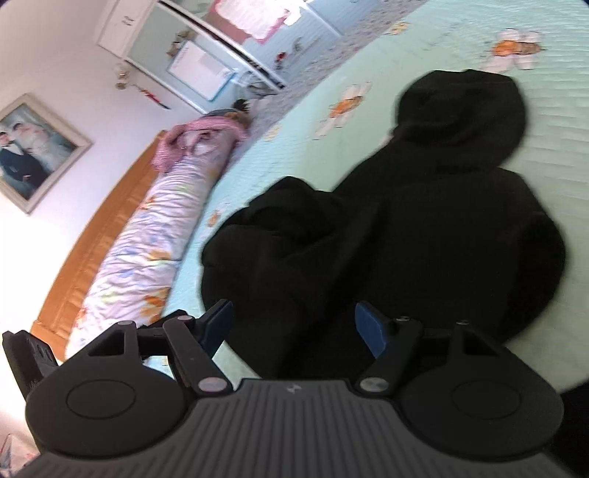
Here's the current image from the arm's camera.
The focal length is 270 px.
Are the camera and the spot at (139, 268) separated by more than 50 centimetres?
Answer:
Yes
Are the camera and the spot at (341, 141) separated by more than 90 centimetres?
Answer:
No
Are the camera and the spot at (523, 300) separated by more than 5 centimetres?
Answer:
Yes
